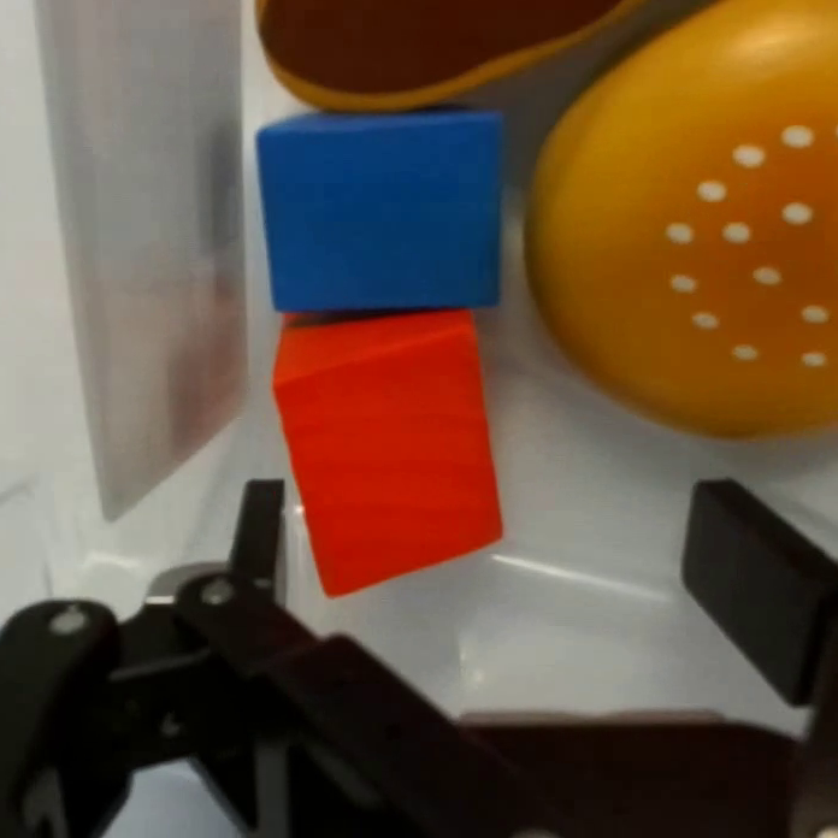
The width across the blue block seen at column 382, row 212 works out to 3.7 cm.
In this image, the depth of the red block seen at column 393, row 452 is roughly 13.9 cm.
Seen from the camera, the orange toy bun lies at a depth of 12.0 cm.
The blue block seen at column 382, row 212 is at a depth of 13.7 cm.
